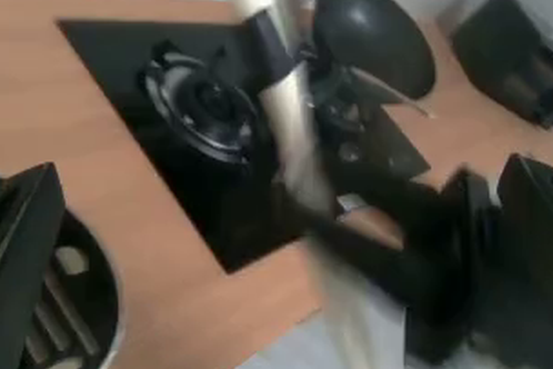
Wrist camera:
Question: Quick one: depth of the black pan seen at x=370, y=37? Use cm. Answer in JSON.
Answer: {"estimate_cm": 107.0}

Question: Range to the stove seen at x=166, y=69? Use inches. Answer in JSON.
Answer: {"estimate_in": 31.8}

